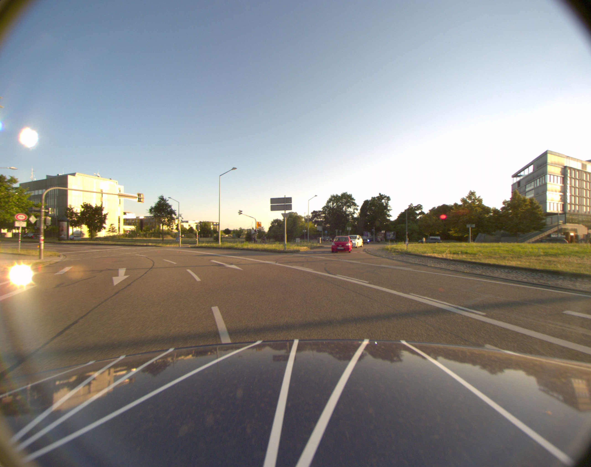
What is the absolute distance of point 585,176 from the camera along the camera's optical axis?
7365 centimetres

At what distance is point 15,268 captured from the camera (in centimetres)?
1060

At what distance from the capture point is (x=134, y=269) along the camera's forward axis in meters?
10.7

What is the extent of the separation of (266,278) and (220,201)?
22.7 m

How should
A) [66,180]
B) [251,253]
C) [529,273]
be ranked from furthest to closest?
[66,180] → [251,253] → [529,273]

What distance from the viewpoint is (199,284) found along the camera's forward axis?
7115 millimetres

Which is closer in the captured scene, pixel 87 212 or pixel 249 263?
pixel 249 263

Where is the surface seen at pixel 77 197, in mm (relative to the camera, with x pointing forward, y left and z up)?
(79571, 83867, 14637)

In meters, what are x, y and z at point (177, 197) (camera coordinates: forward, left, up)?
(47.48, 27.26, 8.67)

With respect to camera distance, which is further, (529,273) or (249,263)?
(249,263)

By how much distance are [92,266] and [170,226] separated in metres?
45.8

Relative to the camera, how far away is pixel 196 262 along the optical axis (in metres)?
13.3

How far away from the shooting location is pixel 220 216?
27877mm

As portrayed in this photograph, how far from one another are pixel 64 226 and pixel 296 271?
56.0m

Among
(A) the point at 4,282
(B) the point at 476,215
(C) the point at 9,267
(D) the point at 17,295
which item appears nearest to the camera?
(D) the point at 17,295

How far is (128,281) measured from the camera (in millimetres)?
7985

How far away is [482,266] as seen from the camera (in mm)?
9022

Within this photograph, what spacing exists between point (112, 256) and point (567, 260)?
30.2 m

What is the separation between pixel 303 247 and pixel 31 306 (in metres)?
17.4

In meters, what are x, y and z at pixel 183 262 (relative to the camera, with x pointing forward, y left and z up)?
(13.28, 7.26, -1.71)

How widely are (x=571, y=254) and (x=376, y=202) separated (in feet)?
190

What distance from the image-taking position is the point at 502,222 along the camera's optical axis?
162ft

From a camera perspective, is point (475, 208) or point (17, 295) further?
point (475, 208)
